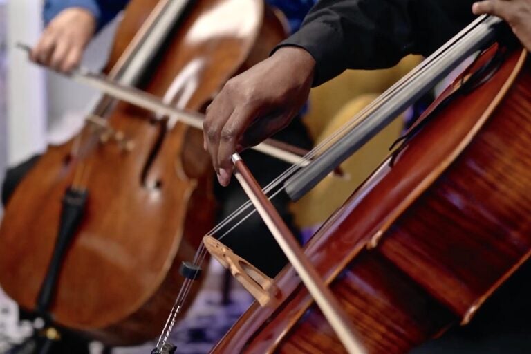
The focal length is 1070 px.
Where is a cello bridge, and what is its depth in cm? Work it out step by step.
Pixel: (243, 272)
Edges: (203, 237), (276, 300)
Apparent size = √((276 − 203)² + (300 − 237)²) = 96 px
Actual size ≈ 9.0 cm
Distance from the camera = focal length × actual size ÷ apparent size = 1070 × 9.0 ÷ 96 = 100.3 cm
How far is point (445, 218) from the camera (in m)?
0.94
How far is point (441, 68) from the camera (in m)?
0.97
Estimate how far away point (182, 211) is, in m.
1.43
